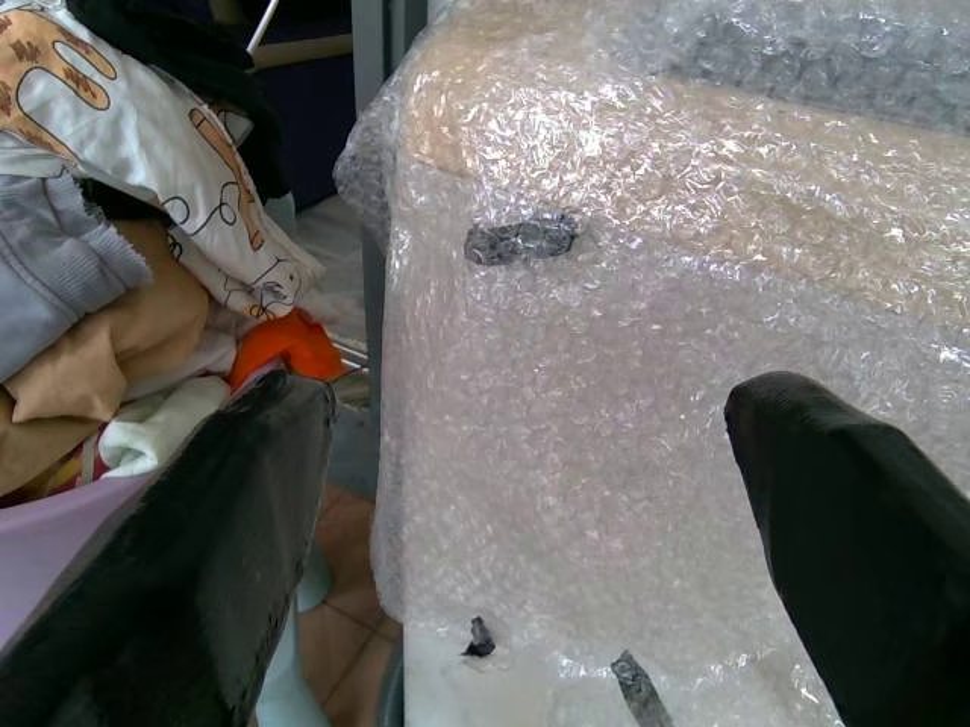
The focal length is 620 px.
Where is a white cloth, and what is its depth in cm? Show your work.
Pixel: (149, 430)
Edge pixels: (105, 476), (201, 377)
Size in pixels = sqrt((201 - 105)**2 + (476 - 377)**2) = 138 px
True size ~ 8.4 cm
Depth = focal length * true size / size in pixels = 620 * 8.4 / 138 = 37.7 cm
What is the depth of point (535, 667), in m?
0.332
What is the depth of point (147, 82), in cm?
35.9
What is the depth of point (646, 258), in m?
0.244
